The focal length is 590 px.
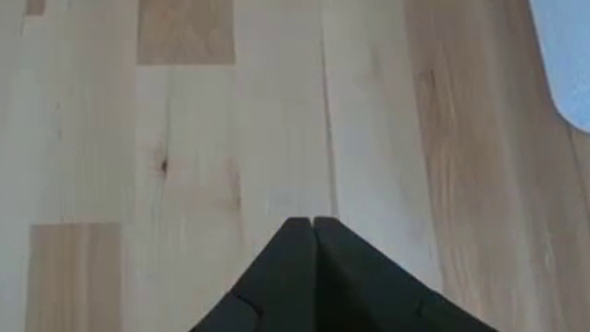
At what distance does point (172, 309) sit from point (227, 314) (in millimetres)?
188

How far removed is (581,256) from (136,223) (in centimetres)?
20.5

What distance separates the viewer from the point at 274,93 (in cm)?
28.0

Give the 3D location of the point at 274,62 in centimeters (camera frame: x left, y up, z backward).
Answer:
(1.0, 5.0, -28.4)

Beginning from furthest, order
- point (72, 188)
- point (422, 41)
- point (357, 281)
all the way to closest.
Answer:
1. point (422, 41)
2. point (72, 188)
3. point (357, 281)

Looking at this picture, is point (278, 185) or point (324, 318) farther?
point (278, 185)

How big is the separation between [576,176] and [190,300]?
0.193m

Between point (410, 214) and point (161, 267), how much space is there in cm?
11.4

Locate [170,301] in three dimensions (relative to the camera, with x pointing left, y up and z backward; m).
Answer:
(0.052, -0.057, -0.247)

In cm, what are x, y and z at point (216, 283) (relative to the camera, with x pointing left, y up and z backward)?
(3.4, -5.0, -25.2)

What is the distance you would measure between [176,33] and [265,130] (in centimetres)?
6.4

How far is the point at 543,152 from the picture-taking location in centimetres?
29.7

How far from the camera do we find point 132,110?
0.265 m

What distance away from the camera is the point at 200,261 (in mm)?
253

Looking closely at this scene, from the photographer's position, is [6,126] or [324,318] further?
[6,126]

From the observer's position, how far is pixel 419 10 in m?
0.306

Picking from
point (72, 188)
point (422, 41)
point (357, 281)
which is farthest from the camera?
point (422, 41)

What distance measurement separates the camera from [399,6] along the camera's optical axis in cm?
30.4

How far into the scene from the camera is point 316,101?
0.283 meters

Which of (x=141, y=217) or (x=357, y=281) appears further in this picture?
(x=141, y=217)

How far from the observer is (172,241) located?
0.253 meters

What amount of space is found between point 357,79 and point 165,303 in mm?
138

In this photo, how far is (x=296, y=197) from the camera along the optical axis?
0.881 feet
